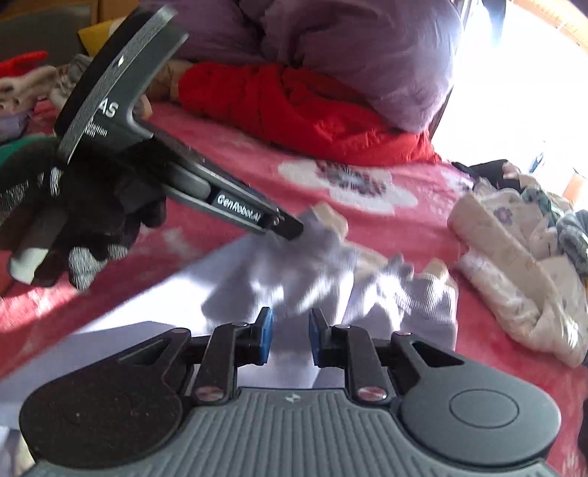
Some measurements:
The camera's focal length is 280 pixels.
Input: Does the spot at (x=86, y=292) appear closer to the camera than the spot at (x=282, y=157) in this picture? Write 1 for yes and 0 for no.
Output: 1
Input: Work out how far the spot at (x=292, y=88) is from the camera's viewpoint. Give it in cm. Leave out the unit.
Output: 45.8
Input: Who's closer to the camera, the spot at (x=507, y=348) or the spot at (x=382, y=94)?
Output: spot at (x=507, y=348)
